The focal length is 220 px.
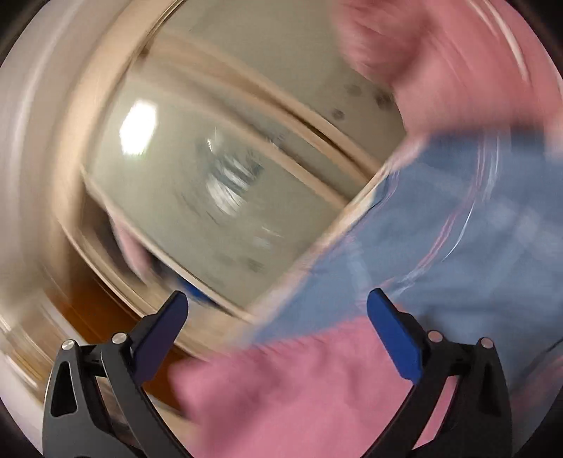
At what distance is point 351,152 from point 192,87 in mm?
795

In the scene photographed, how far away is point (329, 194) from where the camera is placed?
2.949ft

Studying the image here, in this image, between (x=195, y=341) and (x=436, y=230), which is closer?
(x=436, y=230)

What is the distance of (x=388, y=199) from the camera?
59.6 centimetres

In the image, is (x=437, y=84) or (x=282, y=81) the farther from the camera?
(x=282, y=81)

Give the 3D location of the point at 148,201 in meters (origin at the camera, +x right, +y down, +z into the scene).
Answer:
(-0.690, -0.153, 0.995)

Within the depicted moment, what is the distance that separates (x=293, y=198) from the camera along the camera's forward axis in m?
0.924

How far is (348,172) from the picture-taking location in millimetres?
886

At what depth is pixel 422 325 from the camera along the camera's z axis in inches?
9.55

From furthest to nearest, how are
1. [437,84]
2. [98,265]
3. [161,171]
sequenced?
[98,265], [161,171], [437,84]

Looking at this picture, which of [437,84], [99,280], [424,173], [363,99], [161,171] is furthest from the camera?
[99,280]

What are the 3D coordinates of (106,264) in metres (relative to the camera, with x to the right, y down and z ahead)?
(-1.329, 0.262, 1.275)

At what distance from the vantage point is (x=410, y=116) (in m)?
0.508

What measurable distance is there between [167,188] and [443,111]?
3.700 ft

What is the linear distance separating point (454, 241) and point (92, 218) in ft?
6.911

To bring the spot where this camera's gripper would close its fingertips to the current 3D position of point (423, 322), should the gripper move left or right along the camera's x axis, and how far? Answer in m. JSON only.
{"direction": "right", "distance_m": 0.213}

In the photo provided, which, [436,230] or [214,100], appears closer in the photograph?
[436,230]

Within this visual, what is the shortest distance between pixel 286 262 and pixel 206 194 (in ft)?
1.629

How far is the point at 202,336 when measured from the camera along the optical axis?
132.8 centimetres

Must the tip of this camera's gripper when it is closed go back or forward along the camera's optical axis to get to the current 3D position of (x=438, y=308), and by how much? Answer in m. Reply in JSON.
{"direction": "forward", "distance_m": 0.106}

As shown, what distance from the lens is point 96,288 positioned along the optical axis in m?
1.695

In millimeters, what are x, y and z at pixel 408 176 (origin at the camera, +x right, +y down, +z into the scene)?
(384, -158, 540)

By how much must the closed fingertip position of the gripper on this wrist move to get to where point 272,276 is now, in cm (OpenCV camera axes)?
(-2.8, 19.1, 92.4)

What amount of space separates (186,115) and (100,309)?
2100 millimetres

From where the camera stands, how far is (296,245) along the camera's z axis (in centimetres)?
99.1

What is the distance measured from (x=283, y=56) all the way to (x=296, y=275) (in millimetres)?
957

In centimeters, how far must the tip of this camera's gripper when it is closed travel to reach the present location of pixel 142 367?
9.0
